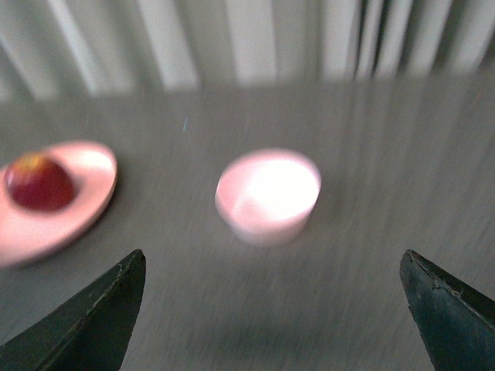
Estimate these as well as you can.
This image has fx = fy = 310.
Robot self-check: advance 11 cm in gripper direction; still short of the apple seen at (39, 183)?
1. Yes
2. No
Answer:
1. Yes
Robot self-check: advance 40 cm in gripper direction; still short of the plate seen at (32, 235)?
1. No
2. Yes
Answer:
1. No
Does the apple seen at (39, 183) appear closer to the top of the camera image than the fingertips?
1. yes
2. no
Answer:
1. yes
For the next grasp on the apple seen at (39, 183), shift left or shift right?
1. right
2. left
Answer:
2. left
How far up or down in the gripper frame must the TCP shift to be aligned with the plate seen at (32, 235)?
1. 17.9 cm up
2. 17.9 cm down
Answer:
2. 17.9 cm down
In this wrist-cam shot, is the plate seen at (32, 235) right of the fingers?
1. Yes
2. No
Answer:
2. No
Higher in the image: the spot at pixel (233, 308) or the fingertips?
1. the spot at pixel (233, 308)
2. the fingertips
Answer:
2. the fingertips
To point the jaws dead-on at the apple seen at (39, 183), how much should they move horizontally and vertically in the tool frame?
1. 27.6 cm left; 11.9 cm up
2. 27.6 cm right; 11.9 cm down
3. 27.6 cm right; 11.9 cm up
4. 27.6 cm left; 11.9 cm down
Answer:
4. 27.6 cm left; 11.9 cm down
